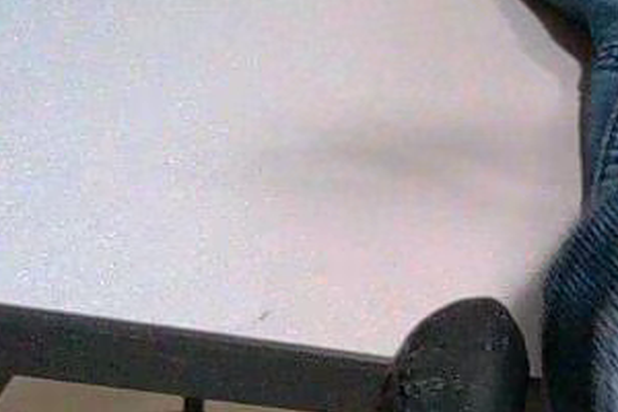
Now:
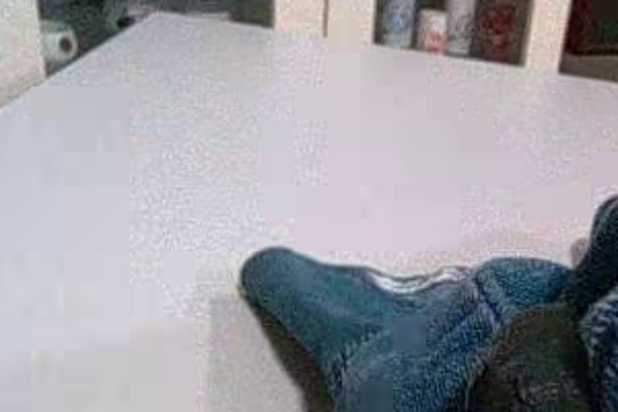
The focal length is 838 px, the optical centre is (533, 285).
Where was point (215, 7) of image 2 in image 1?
out of view
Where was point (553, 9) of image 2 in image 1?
out of view
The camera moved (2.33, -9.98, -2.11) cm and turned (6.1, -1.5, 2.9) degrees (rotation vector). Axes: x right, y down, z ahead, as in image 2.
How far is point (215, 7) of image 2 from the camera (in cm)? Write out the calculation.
In image 1: out of view, so can't triangulate
Depth ≈ 91.2 cm
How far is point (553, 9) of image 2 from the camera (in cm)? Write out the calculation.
In image 1: out of view, so can't triangulate
Depth ≈ 109.2 cm
